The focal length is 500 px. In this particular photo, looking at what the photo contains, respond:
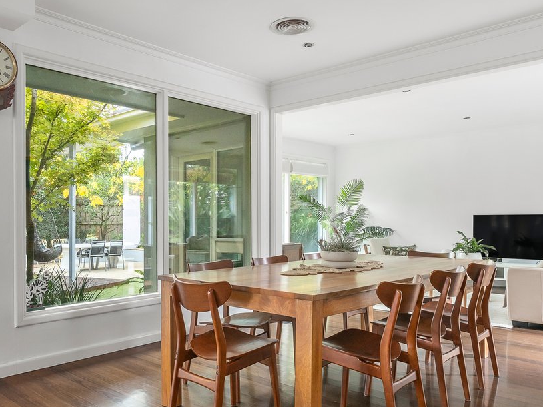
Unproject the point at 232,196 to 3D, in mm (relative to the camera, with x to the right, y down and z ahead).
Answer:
(-435, -66, 5286)

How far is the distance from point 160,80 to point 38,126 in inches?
49.6

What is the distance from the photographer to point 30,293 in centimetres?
348

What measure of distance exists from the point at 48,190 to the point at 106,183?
1.73ft

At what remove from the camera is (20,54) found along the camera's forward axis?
11.1 feet

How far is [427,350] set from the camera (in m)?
2.90

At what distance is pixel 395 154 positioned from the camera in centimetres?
994

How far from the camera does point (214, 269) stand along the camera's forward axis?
357 centimetres

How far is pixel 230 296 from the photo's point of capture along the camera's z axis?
2.48 m

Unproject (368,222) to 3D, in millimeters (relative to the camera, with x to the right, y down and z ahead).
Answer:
(1894, 388, 10237)

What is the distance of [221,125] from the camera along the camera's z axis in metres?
5.18

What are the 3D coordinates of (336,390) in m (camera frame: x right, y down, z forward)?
(0.40, 1.19, 3.18)

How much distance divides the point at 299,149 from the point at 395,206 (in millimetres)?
2167

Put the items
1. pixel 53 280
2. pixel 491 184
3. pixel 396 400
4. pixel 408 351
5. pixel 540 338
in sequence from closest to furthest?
pixel 408 351, pixel 396 400, pixel 53 280, pixel 540 338, pixel 491 184

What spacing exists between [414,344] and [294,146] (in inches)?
287

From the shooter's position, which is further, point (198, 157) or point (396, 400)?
point (198, 157)

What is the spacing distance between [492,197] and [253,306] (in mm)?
7471

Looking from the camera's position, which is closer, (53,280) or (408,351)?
(408,351)

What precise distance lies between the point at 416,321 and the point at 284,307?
0.67m

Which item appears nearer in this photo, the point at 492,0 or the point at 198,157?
the point at 492,0

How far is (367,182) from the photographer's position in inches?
404

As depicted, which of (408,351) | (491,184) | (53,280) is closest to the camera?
(408,351)

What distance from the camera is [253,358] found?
8.18ft
